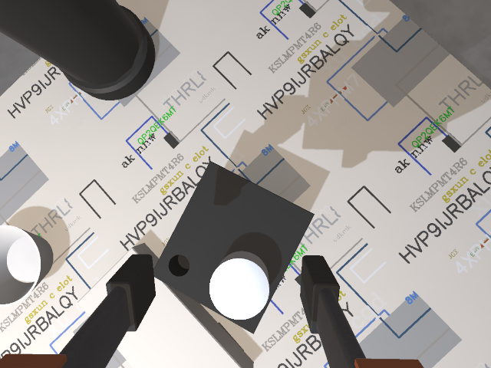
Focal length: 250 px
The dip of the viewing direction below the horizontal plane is 84°.
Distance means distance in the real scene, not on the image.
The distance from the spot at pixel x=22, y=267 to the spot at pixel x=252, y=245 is 9.3 inches.
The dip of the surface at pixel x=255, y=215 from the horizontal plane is 0°.
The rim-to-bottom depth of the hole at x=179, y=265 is 0.8 inches.
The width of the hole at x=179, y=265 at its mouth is 0.6 inches.
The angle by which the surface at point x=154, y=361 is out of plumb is 90°.
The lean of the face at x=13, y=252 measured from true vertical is 90°.
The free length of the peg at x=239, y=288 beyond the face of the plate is 0.9 inches.
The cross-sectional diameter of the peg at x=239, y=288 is 1.5 inches.
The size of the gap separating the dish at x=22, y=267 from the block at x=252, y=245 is 4.4 inches.
